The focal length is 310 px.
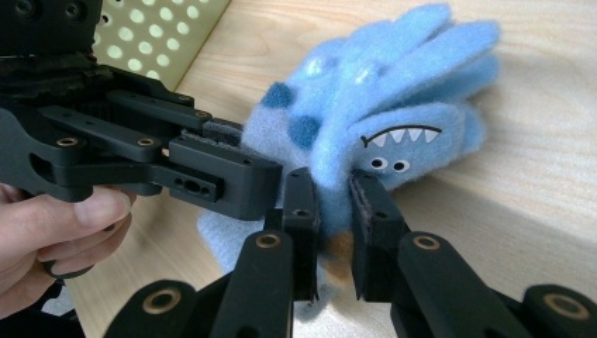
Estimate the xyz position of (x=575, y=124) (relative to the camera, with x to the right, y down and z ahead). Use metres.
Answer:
(0.096, -0.015, 0.105)

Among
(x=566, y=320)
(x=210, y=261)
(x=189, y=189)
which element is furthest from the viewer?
(x=210, y=261)

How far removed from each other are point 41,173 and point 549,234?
0.565ft

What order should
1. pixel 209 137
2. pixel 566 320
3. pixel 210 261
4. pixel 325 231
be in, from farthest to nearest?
1. pixel 210 261
2. pixel 209 137
3. pixel 325 231
4. pixel 566 320

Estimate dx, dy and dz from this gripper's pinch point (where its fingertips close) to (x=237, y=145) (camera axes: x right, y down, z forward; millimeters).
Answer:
(-35, -16, 20)

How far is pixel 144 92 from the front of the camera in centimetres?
15.9

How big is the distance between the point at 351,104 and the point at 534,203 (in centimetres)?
7.4

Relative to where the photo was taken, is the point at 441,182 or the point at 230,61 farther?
the point at 230,61

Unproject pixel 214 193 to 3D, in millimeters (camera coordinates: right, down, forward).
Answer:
(-26, 8, 94)

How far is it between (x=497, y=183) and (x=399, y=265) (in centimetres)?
6.8

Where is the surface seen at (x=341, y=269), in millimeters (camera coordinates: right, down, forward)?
(12, 28, 85)

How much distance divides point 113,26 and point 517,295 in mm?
264

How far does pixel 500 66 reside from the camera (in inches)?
4.91

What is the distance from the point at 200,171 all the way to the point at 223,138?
3.4cm

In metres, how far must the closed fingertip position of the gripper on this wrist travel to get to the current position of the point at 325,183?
0.026

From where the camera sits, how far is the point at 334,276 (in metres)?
0.086

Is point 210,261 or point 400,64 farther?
point 210,261

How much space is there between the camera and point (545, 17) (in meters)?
0.122

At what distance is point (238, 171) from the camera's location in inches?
3.41

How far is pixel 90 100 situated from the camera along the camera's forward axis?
0.139m

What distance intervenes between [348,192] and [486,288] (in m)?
0.043

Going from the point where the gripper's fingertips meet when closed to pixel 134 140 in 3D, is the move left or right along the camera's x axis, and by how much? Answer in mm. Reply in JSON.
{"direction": "left", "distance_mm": 66}

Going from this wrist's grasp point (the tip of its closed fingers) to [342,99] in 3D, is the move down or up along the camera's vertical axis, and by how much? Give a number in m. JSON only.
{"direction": "up", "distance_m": 0.027}

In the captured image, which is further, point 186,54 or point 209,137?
point 186,54

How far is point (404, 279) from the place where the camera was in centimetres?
6.6

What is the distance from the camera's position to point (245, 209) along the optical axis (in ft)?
0.305

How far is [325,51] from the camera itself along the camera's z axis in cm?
11.0
